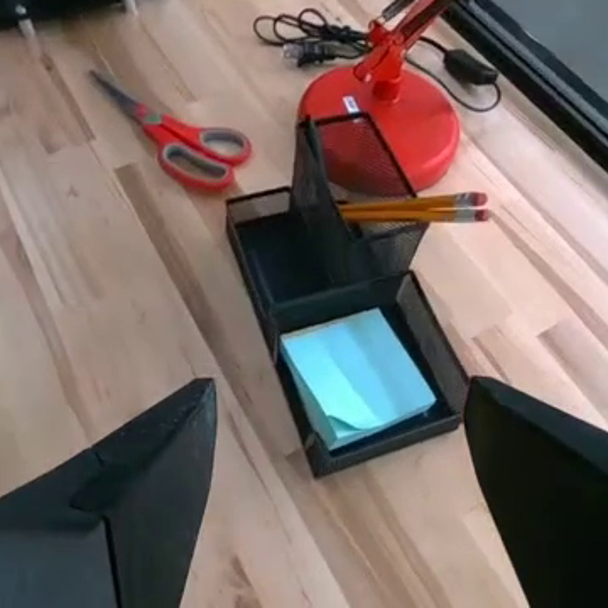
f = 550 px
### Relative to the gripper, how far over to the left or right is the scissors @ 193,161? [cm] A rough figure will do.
10 centimetres to the left

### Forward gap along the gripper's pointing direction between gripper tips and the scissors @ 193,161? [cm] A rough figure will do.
39 centimetres

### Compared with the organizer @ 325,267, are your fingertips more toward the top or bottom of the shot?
bottom

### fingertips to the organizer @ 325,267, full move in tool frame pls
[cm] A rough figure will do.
1 centimetre to the right, then 6 centimetres down, then 27 centimetres forward

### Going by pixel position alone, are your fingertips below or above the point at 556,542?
above

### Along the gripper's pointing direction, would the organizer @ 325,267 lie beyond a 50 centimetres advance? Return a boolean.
false

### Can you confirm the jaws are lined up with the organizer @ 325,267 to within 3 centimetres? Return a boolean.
false

